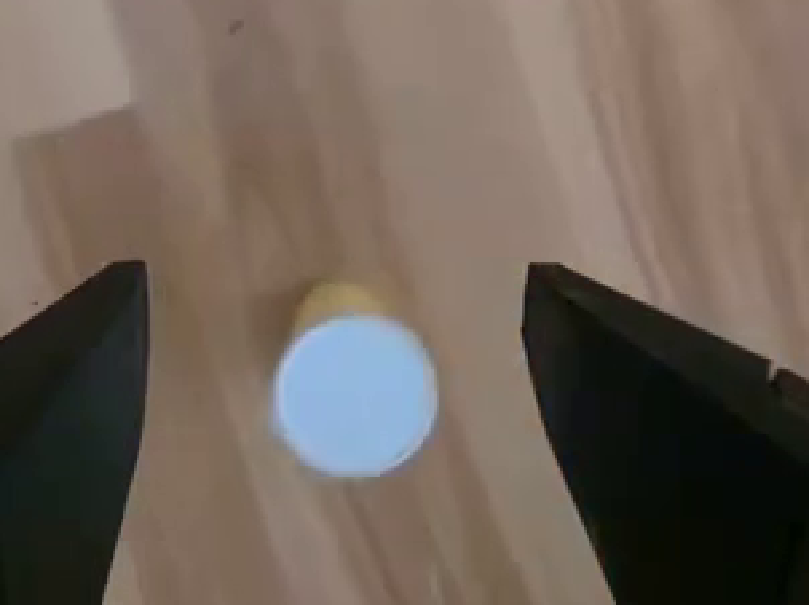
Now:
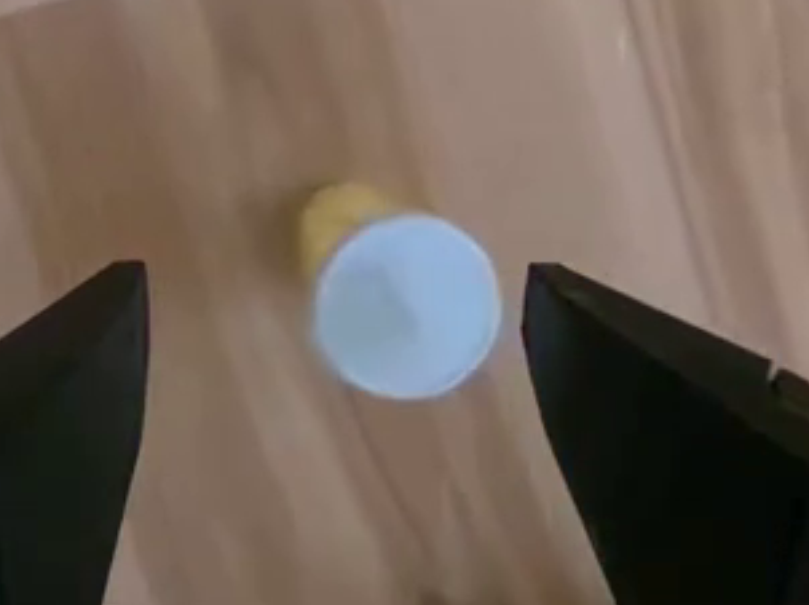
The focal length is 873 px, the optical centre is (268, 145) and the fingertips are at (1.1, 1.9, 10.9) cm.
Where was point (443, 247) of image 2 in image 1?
[386, 342]
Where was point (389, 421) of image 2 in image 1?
[377, 505]
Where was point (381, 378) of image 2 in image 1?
[335, 457]
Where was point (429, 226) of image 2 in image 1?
[380, 323]
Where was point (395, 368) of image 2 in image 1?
[347, 445]
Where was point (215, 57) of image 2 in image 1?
[223, 173]
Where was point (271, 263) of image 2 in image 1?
[263, 358]
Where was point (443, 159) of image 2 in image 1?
[422, 266]
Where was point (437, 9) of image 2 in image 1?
[420, 131]
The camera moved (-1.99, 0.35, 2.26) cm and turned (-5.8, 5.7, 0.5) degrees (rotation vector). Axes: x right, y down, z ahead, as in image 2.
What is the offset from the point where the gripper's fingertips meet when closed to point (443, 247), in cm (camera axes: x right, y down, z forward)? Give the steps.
Match in image 1: (386, 342)
Lens distortion: small
With the camera's turn undone = (386, 342) rotated by (5.8, -5.7, -0.5) degrees = (298, 249)
Shift in x = 298 - 443 = -145 px
Pixels from centre = 298 - 268 = 30 px
Depth = (focal length × move right - pixels from centre × move ahead) / shift = (873 × (-1.99) - 30 × 2.26) / (-145) = (-1737.27 - 67.8) / (-145) = -1805.07 / (-145) = 12.4 cm
Right of the camera = (x - centre x) × depth / focal length = (443 - 268) × 12.4 / 873 = 2.5 cm
Down from the camera = (y - centre y) × depth / focal length = (247 - 145) × 12.4 / 873 = 1.4 cm
From the fingertips = (right, down, depth) - fingertips = (2.5, 1.4, 12.4) - (1.1, 1.9, 10.9) = (1.4, -0.5, 1.5) cm
Would the fingertips close on that exact spot? no
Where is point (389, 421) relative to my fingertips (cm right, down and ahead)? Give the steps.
Match in image 1: (377, 505)
Lens distortion: small
With the camera's turn undone = (377, 505) rotated by (5.8, -5.7, -0.5) degrees = (290, 403)
Shift in x = 290 - 389 = -99 px
Pixels from centre = 290 - 268 = 22 px
Depth = (focal length × move right - pixels from centre × move ahead) / shift = (873 × (-1.99) - 22 × 2.26) / (-99) = (-1737.27 - 49.72) / (-99) = -1786.99 / (-99) = 18.1 cm
Right of the camera = (x - centre x) × depth / focal length = (389 - 268) × 18.1 / 873 = 2.5 cm
Down from the camera = (y - centre y) × depth / focal length = (421 - 145) × 18.1 / 873 = 5.7 cm
From the fingertips = (right, down, depth) - fingertips = (2.5, 5.7, 18.1) - (1.1, 1.9, 10.9) = (1.4, 3.8, 7.2) cm
Would the fingertips close on that exact spot? no
